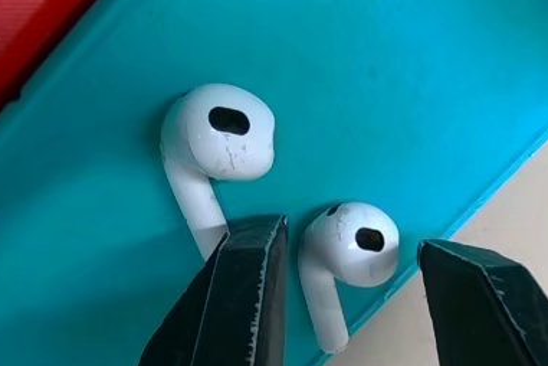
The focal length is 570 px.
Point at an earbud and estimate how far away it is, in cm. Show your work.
Pixel: (351, 241)
Opposite edges: (309, 313), (378, 210)
Size in pixels = sqrt((378 - 309)^2 + (313 - 210)^2) = 124 px
True size: about 2.3 cm
Distance from the camera = focal length * true size / size in pixels = 570 * 2.3 / 124 = 10.6 cm
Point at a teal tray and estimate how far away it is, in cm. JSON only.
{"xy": [422, 23], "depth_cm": 10.0}
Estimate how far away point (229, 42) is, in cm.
9.2
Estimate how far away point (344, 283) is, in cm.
10.2
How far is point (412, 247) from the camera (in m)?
0.114
